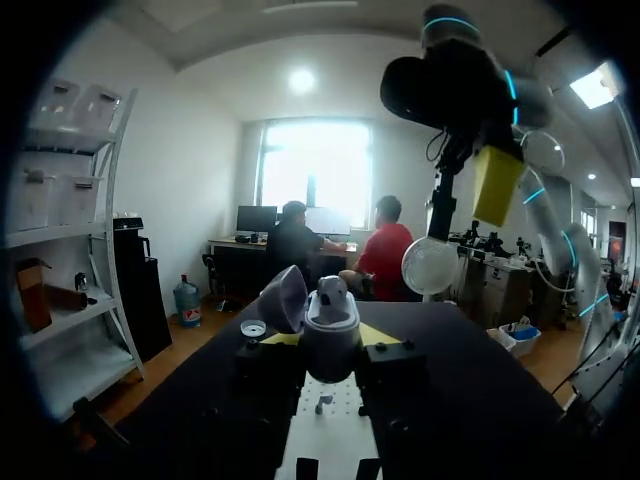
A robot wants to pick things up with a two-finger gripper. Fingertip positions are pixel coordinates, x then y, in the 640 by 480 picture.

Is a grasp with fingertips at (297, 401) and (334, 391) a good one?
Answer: No

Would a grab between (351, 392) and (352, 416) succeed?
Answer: No

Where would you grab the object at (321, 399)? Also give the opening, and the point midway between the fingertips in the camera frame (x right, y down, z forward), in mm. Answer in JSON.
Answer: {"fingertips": [[309, 409], [338, 408]], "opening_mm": 39, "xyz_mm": [-8, 221, 220]}

